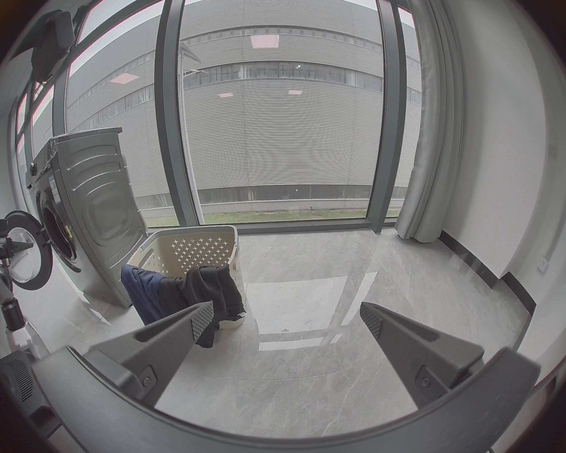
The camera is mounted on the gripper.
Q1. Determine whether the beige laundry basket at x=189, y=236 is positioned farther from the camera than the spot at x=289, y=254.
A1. No.

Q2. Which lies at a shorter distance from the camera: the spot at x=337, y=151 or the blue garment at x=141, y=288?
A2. Measured from the camera, the closer of the spot at x=337, y=151 and the blue garment at x=141, y=288 is the blue garment at x=141, y=288.

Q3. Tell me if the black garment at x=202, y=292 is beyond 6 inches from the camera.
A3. Yes.

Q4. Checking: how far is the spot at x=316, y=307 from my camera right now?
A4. Measured from the camera, the spot at x=316, y=307 is 0.671 metres away.

